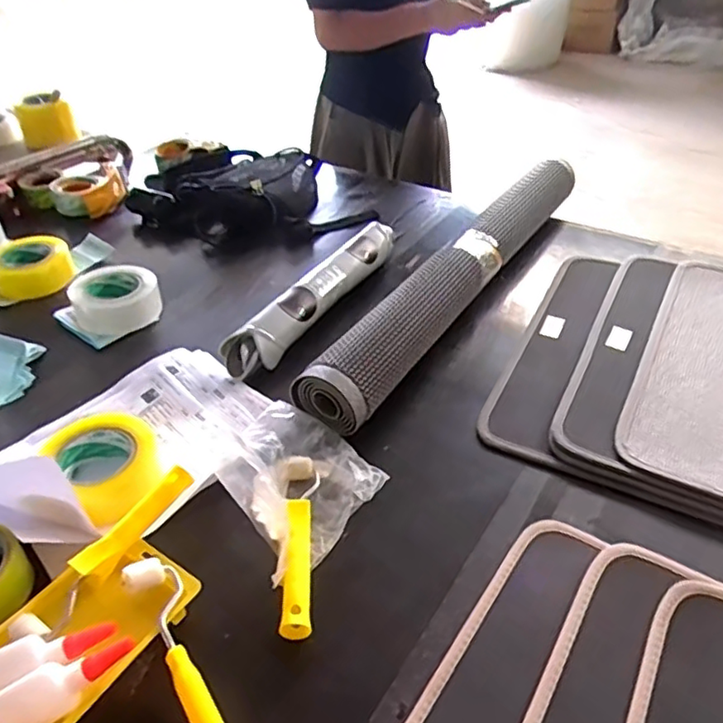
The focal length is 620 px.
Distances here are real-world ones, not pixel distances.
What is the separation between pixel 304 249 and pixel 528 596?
2.089 ft

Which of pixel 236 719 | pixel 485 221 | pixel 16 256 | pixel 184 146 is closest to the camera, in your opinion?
pixel 236 719

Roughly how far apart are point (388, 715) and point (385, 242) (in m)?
0.649

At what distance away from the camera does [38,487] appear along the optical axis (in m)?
0.574

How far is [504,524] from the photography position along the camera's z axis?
25.23 inches

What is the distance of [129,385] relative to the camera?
72.3 cm

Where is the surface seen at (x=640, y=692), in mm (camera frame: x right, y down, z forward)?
(226, 268, 505)

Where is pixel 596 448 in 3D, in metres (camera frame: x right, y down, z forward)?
(0.262, 0.097, 0.695)

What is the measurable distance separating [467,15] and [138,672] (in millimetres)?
1198

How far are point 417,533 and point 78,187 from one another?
704 mm

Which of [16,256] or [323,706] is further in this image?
[16,256]

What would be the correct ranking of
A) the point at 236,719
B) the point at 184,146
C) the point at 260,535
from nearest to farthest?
the point at 236,719 → the point at 260,535 → the point at 184,146

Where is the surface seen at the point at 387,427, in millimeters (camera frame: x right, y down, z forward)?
(30, 77, 730)

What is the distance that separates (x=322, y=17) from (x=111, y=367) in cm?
77.6

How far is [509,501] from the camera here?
0.663 meters

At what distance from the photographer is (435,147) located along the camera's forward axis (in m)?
1.435

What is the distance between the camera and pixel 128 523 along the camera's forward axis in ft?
1.823

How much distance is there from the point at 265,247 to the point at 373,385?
370 millimetres

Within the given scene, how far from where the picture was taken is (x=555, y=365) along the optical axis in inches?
31.76

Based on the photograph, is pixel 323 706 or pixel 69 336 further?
pixel 69 336

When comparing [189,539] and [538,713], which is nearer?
[538,713]

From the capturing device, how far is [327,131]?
1295 mm

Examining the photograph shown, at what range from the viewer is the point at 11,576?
1.709ft
